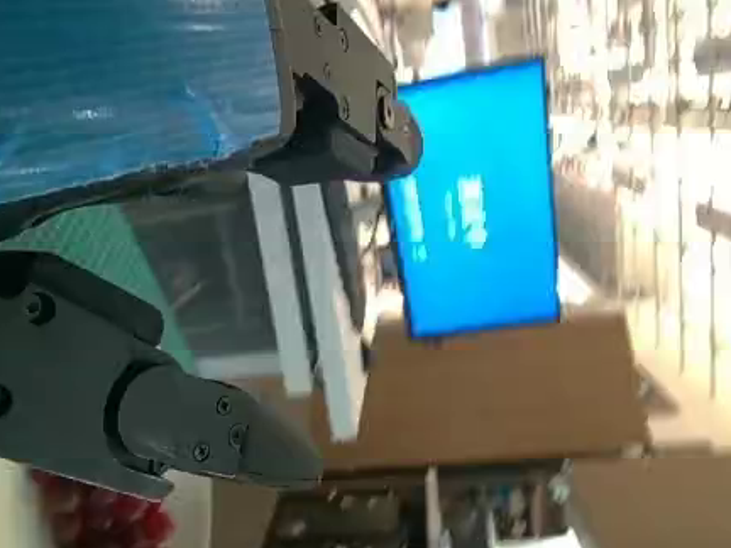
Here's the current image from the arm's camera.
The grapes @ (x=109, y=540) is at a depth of 0.34 metres.
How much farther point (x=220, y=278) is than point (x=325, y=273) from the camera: 0.30 metres.
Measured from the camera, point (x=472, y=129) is 1.36 metres away.
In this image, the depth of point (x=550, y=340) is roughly 3.96 metres.
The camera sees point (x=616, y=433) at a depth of 3.57 metres.
